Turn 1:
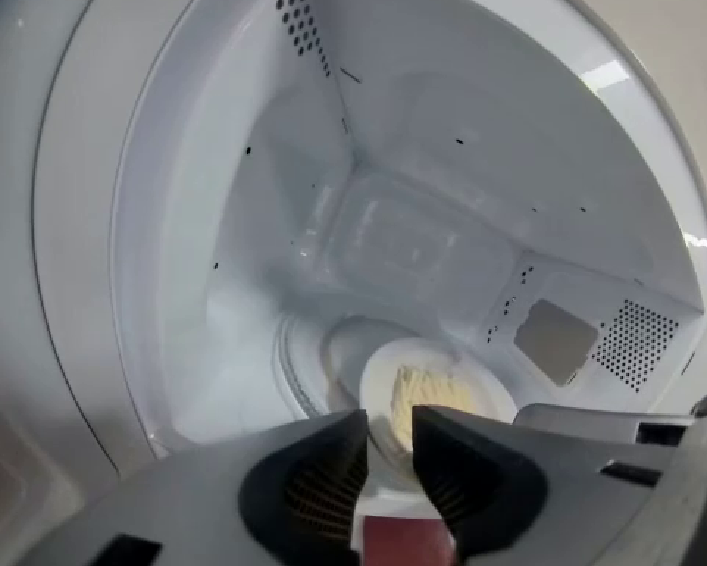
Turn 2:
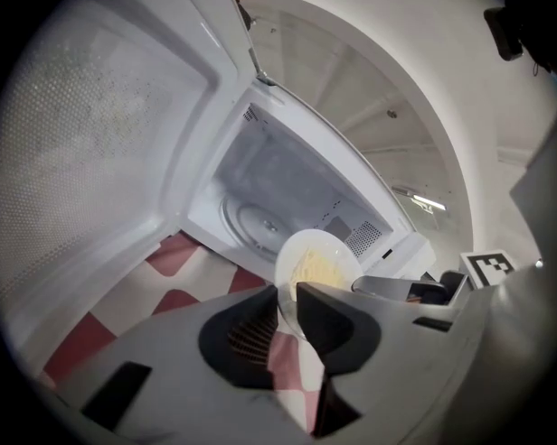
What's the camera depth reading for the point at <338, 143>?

Around 13.3 centimetres

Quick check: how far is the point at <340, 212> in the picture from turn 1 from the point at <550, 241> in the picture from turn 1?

Around 26.3 centimetres

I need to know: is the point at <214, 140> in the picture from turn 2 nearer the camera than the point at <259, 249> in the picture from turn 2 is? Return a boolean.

True

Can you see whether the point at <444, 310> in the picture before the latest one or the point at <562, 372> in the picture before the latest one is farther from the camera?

The point at <444, 310> in the picture before the latest one

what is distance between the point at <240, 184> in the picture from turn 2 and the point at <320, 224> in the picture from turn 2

Around 27.4 centimetres

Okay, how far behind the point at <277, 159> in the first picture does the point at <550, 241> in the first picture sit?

Around 6.9 centimetres

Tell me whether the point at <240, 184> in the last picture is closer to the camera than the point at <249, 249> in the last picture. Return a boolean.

False

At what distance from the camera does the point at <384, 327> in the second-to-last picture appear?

Around 25.8 centimetres

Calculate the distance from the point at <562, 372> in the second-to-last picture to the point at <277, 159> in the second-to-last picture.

Around 29.6 centimetres

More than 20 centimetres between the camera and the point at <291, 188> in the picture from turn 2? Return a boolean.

True

